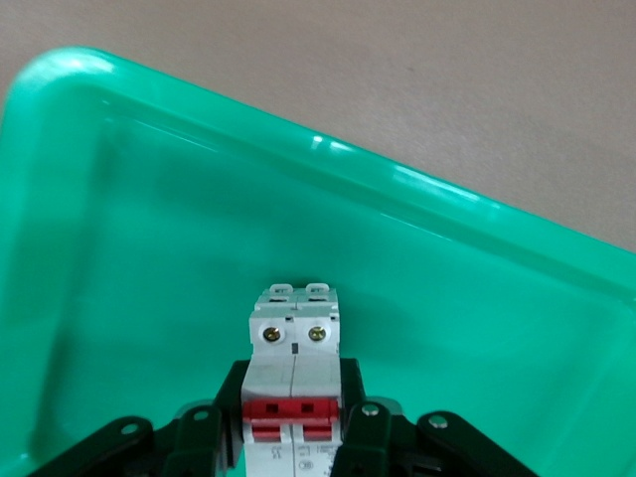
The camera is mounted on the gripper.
* **distance from camera to pixel (540, 201):** 183 millimetres
* **distance camera to pixel (272, 339):** 149 millimetres
* **pixel (593, 141) z-depth:** 176 millimetres
